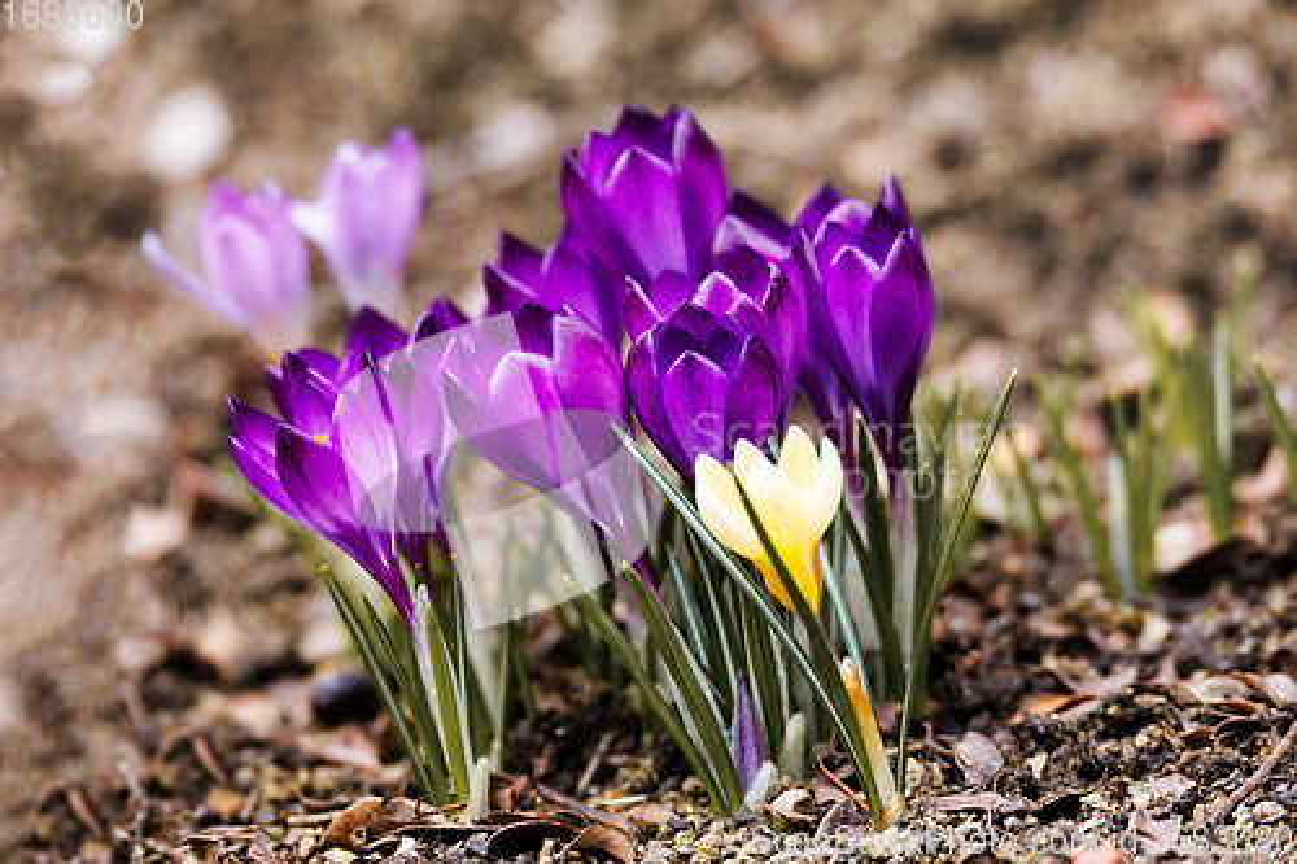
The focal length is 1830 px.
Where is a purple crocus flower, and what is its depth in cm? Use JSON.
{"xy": [359, 457], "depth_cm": 32.1}
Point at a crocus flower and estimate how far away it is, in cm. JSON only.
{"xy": [870, 304], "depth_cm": 32.9}
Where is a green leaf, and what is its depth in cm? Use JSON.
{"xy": [758, 600], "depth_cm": 31.7}
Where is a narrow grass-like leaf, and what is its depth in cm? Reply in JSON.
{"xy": [945, 572], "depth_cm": 33.3}
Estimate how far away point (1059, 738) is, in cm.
34.8
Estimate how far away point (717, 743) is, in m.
0.332
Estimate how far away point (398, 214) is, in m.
0.436
